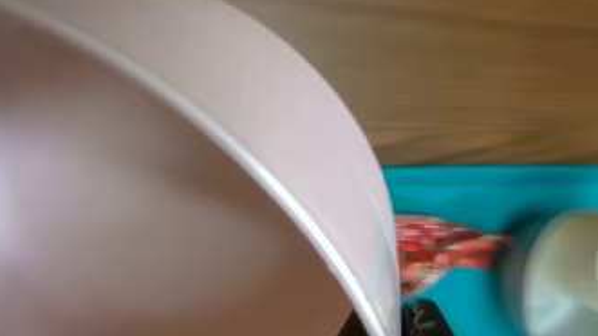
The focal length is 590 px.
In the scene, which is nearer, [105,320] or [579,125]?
[105,320]

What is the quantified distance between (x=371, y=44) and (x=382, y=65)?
0.017 m

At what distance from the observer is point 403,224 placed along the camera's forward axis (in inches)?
15.65

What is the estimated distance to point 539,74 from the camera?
0.464 meters

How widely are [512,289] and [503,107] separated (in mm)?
142

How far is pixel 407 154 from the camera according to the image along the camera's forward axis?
42.0 cm

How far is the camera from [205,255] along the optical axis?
0.477 feet

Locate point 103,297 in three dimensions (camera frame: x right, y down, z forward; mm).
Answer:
(-44, 30, 148)

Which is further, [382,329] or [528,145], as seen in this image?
[528,145]

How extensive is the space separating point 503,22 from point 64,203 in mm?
392

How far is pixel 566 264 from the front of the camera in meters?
0.397

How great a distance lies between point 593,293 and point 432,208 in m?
0.125

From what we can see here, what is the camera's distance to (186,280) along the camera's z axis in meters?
0.146

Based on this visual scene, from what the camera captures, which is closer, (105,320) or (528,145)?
(105,320)

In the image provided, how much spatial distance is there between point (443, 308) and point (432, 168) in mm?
108

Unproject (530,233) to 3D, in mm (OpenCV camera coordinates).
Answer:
(175, 51, 429)

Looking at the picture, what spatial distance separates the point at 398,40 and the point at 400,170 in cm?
9.4

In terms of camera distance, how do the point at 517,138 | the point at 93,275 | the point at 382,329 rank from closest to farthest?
the point at 382,329 → the point at 93,275 → the point at 517,138

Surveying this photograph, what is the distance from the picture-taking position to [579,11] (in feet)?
1.566

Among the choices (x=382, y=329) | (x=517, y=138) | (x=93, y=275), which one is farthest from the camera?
(x=517, y=138)

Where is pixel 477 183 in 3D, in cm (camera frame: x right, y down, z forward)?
(13.8, 1.2, 43.9)

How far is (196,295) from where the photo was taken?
5.73 inches

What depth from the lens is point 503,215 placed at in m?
0.453
